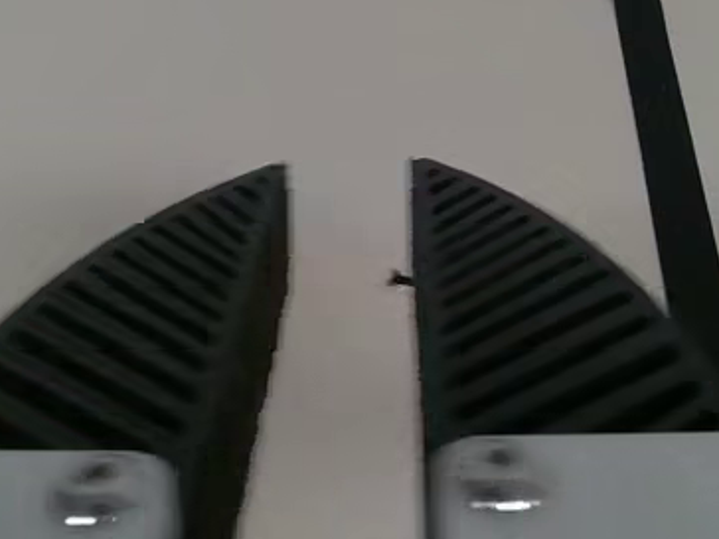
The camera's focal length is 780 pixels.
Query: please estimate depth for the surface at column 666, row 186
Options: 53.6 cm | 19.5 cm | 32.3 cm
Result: 32.3 cm
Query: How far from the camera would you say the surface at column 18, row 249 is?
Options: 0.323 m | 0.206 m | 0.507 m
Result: 0.323 m
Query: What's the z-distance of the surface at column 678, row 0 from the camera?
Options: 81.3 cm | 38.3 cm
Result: 38.3 cm
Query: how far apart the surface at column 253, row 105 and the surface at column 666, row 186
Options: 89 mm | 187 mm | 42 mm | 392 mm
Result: 187 mm
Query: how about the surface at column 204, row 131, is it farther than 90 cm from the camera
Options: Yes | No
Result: No
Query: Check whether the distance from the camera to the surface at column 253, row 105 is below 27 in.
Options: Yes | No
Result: Yes
